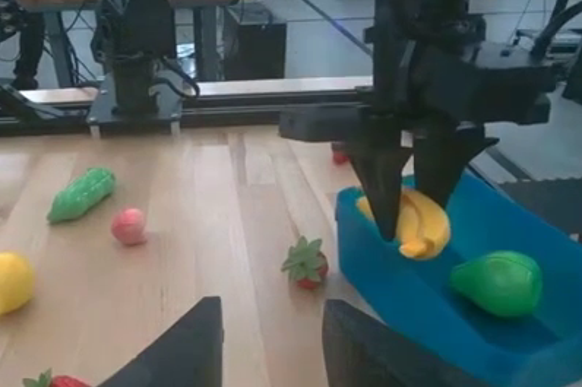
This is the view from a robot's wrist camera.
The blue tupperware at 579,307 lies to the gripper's right.
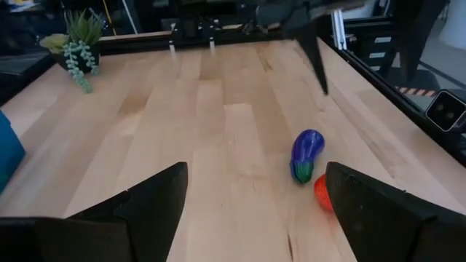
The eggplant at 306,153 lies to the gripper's right.
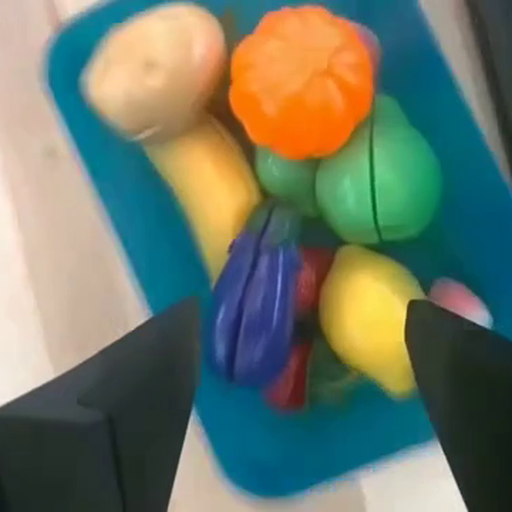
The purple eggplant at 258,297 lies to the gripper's left.
